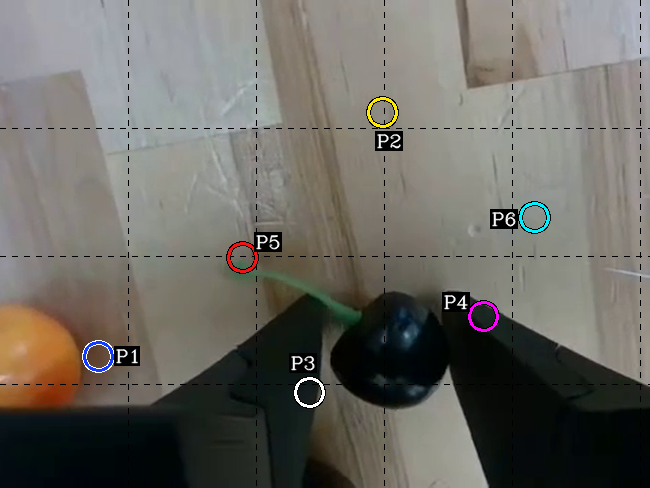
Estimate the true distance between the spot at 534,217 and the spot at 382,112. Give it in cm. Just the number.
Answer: 4.4
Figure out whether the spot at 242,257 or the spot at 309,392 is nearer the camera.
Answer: spot at 309,392
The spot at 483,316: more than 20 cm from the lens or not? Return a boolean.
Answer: False
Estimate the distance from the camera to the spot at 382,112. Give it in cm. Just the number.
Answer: 10.2
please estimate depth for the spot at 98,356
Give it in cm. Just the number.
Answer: 11.4
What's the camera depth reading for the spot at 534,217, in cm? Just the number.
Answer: 10.4
